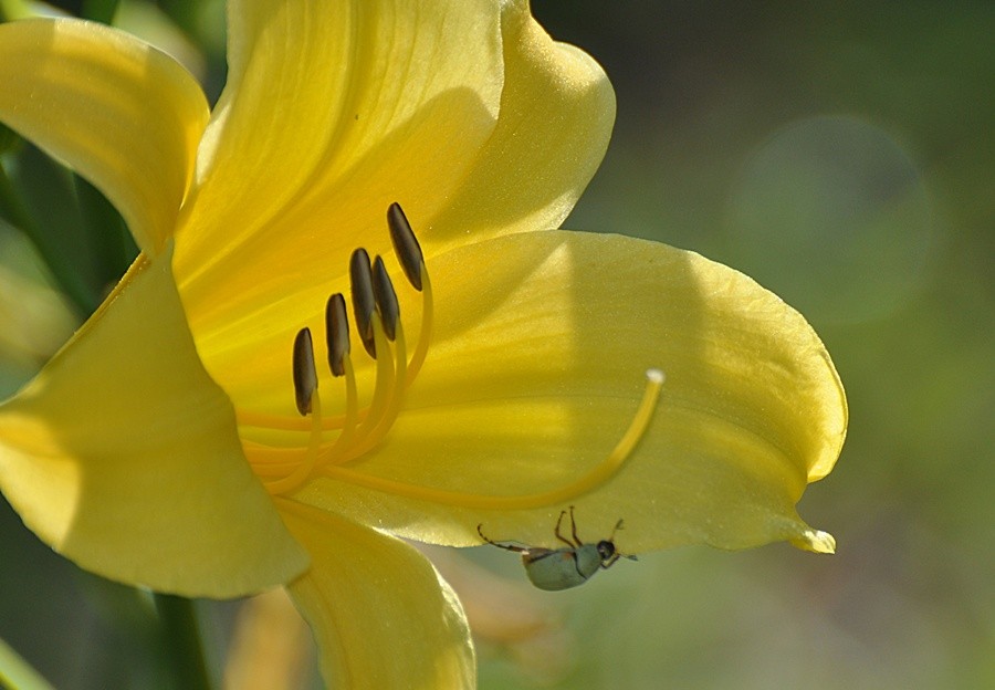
- the brown anther at <363, 299> z distance from camera: 18.6 cm
- the yellow petal at <585, 391> width, estimated: 2.9 cm
- line length the brown anther at <363, 299> to the yellow petal at <585, 391>: 2.6 cm
